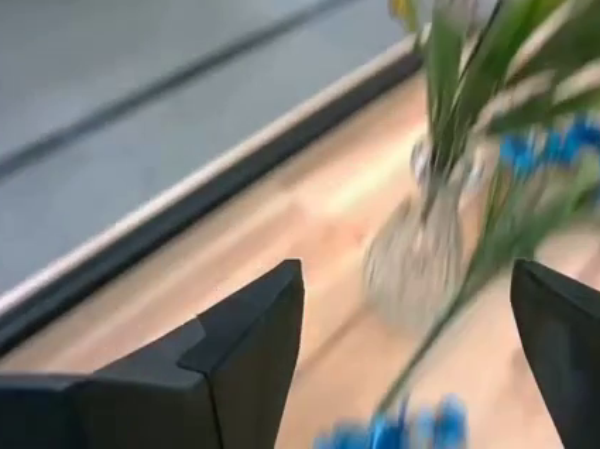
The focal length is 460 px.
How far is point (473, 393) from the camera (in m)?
0.295
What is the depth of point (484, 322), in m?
0.321
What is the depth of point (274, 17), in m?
1.914
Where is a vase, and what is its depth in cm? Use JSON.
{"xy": [412, 260], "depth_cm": 34.5}
